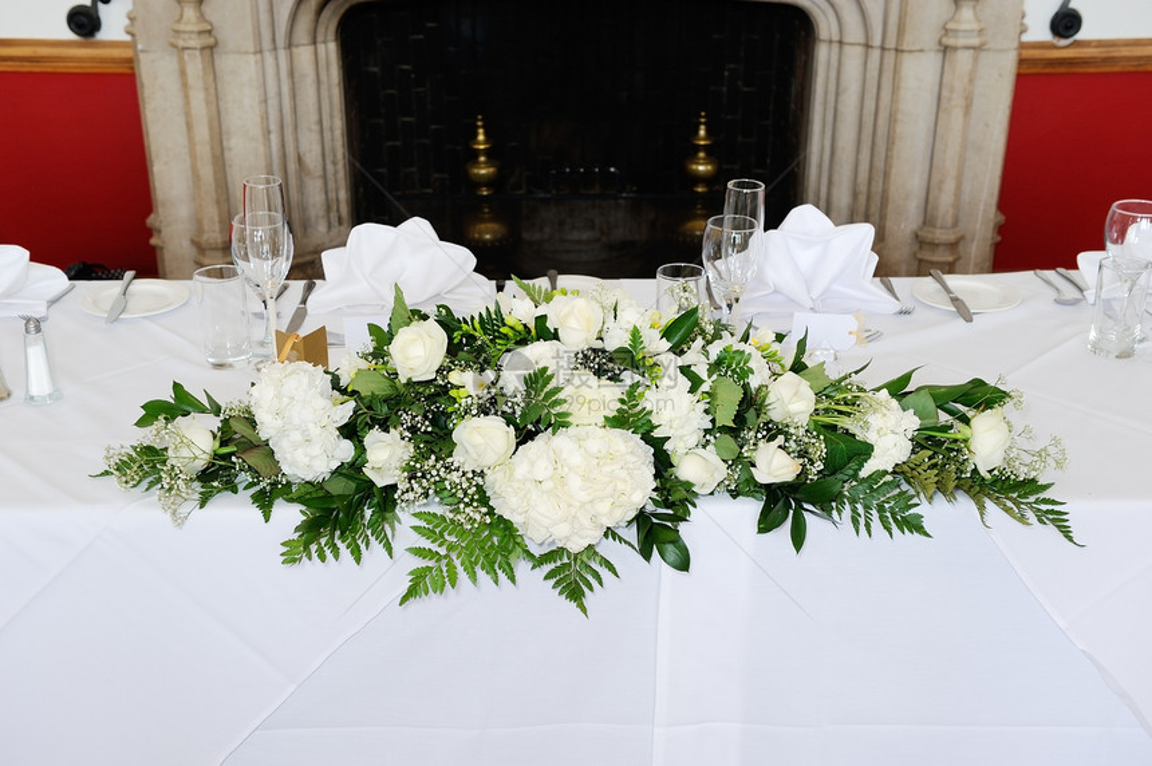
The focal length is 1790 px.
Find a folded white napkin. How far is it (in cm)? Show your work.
Pixel: (399, 267)
Edge pixels: (324, 271), (490, 283)
Apparent size = sqrt((490 - 324)^2 + (283 - 271)^2) = 166 px
Physical size ≈ 23.4 cm
Depth = focal length * physical size / apparent size = 1790 * 23.4 / 166 = 252.3 cm
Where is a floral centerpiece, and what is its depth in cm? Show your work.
Pixel: (575, 441)
Edge pixels: (113, 447), (1057, 441)
Apparent size = sqrt((1057 - 113)^2 + (447 - 441)^2) = 944 px
Physical size ≈ 101.3 cm
Depth = focal length * physical size / apparent size = 1790 * 101.3 / 944 = 192.1 cm
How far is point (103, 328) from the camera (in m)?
2.433
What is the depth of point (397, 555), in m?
1.958
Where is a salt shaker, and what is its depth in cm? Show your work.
Pixel: (38, 366)
Edge pixels: (31, 316), (43, 403)
Apparent size = sqrt((43 - 31)^2 + (403 - 316)^2) = 88 px
Physical size ≈ 10.7 cm
Depth = focal length * physical size / apparent size = 1790 * 10.7 / 88 = 217.6 cm
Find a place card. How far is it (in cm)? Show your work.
Pixel: (828, 330)
Edge pixels: (792, 327), (863, 332)
Apparent size = sqrt((863 - 792)^2 + (332 - 327)^2) = 71 px
Physical size ≈ 9.3 cm
Depth = focal length * physical size / apparent size = 1790 * 9.3 / 71 = 234.5 cm
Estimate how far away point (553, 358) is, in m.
1.922
